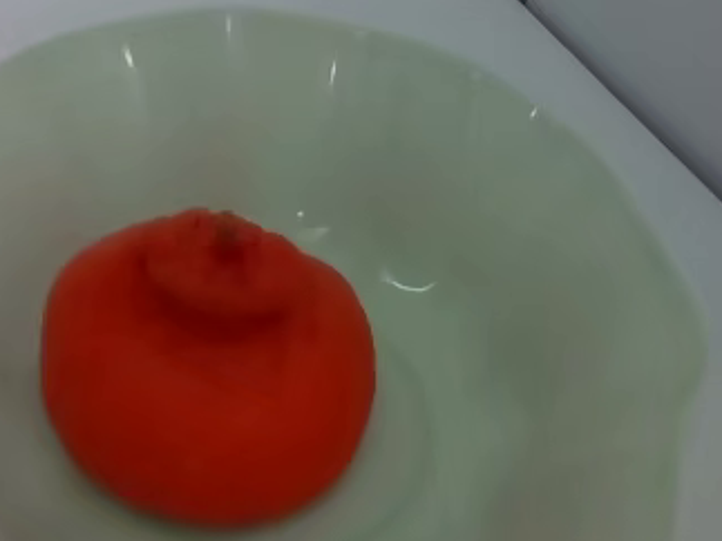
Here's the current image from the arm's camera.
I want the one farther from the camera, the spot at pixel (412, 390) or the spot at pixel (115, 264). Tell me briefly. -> That would be the spot at pixel (412, 390).
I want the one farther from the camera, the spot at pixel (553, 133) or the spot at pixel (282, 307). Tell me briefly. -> That would be the spot at pixel (553, 133).
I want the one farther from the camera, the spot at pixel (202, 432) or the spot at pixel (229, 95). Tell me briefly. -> That would be the spot at pixel (229, 95).
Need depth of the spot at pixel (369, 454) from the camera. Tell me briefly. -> The depth is 38 cm.
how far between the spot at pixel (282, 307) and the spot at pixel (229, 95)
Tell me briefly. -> My estimate is 10 cm.
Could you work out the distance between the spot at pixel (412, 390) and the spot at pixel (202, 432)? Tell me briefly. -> Close to 8 cm.
